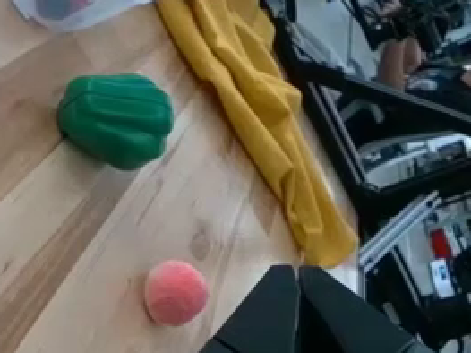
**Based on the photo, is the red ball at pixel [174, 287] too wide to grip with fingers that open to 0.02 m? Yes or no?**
Yes

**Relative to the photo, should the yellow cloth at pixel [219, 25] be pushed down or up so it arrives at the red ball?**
Down

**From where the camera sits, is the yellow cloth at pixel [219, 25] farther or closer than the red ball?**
Farther

